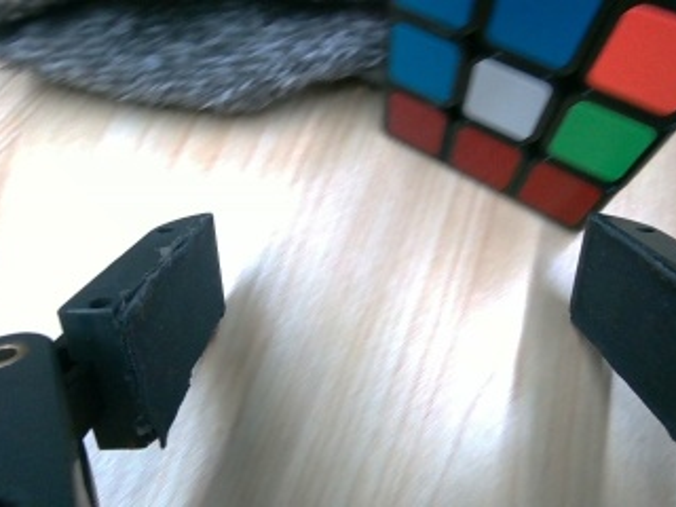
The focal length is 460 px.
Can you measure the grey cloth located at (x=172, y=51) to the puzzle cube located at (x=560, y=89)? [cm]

9.1 cm.

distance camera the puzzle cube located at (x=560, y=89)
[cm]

8.1 cm.

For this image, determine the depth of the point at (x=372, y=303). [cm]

10.3 cm.

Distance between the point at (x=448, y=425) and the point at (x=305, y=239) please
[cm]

5.2 cm.

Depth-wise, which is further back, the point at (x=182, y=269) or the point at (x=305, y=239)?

The point at (x=305, y=239).

